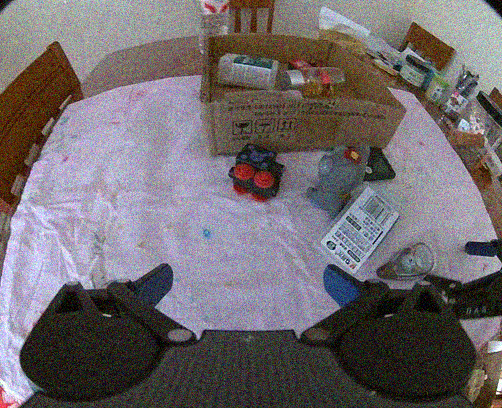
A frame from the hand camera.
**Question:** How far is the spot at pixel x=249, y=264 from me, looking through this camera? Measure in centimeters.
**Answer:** 20.6 cm

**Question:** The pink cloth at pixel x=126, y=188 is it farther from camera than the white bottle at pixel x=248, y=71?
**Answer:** no

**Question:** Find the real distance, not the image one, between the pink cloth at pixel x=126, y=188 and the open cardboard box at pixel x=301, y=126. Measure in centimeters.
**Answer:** 20.8 cm

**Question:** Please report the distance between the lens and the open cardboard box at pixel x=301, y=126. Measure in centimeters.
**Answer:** 24.0 cm

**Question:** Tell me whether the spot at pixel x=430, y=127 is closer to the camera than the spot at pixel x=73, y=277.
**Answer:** no

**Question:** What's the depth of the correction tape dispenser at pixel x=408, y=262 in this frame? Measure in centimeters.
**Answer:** 20.3 cm

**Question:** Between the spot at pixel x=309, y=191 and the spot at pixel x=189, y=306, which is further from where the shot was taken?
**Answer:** the spot at pixel x=309, y=191

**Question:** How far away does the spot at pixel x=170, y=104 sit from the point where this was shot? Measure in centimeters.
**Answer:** 31.9 cm

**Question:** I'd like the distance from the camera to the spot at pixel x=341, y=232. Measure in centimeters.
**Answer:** 20.7 cm

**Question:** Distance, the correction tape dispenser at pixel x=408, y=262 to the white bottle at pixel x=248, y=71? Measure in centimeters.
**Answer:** 31.2 cm

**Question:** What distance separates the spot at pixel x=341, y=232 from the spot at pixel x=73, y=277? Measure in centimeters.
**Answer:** 27.0 cm

